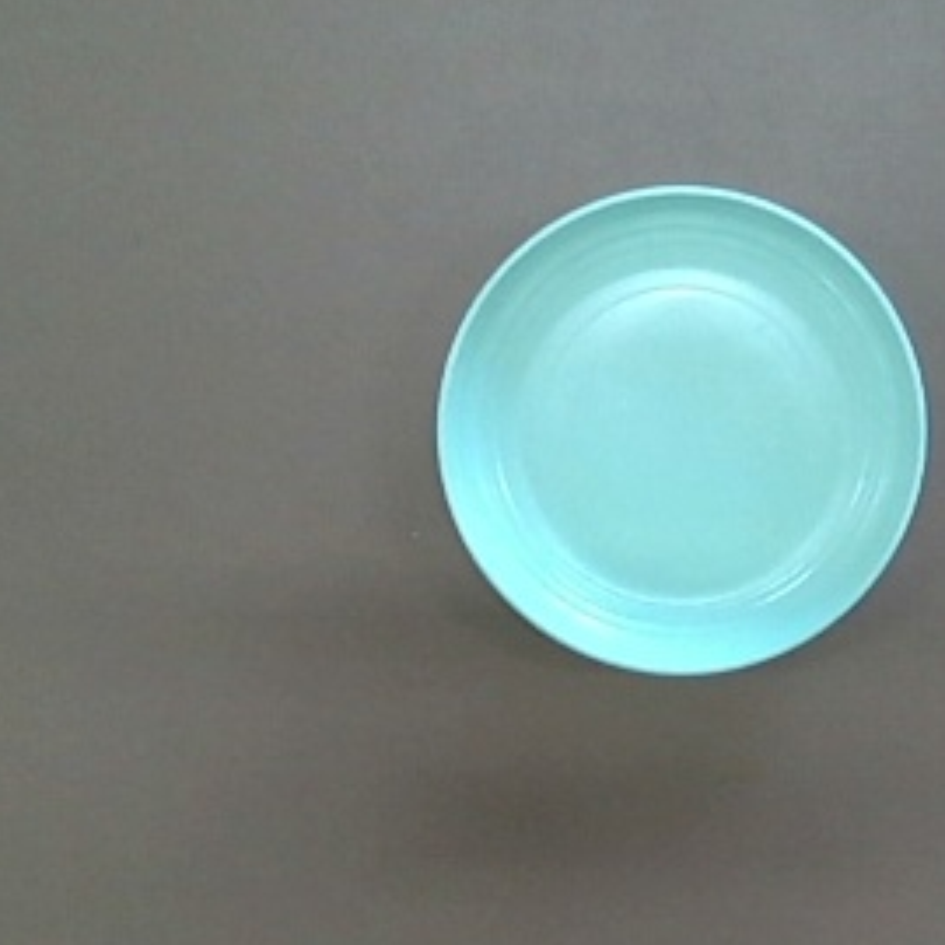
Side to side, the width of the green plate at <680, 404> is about 196 millimeters.
